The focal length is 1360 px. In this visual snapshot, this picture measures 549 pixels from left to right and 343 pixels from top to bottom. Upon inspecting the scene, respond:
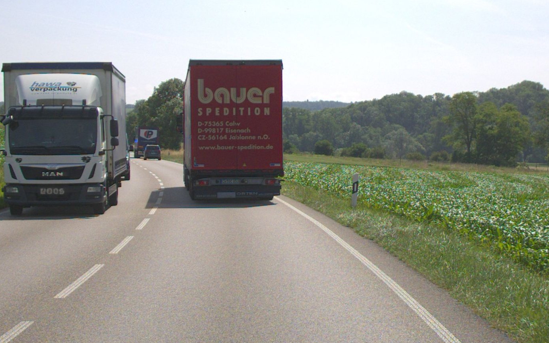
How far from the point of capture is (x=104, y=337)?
36.0ft

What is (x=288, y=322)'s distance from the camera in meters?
11.9

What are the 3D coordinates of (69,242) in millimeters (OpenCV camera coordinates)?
(-3361, 1148, 22338)

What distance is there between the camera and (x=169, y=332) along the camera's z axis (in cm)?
1141

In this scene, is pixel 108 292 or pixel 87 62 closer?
pixel 108 292

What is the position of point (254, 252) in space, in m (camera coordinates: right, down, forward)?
(-0.29, 1.16, 19.73)

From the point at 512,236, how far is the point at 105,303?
1467 centimetres

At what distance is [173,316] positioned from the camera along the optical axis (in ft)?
40.8

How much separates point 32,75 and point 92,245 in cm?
1300

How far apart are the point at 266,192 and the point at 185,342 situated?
25.9 meters

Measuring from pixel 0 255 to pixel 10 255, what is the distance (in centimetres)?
13

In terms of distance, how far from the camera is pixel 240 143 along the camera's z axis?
120ft

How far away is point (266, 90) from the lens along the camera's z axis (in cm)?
3650

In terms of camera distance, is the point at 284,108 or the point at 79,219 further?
the point at 284,108

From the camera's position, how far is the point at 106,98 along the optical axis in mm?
32641

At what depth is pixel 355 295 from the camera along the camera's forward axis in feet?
46.7

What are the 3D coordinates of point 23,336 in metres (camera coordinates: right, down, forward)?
(-2.05, 1.33, 11.17)

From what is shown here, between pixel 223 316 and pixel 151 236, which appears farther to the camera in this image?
pixel 151 236

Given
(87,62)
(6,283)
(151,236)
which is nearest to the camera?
(6,283)

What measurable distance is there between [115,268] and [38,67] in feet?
56.0

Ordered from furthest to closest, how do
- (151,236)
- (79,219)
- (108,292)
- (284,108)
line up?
(284,108), (79,219), (151,236), (108,292)

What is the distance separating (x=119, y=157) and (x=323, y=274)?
57.6ft

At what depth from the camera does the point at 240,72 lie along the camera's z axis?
120 ft
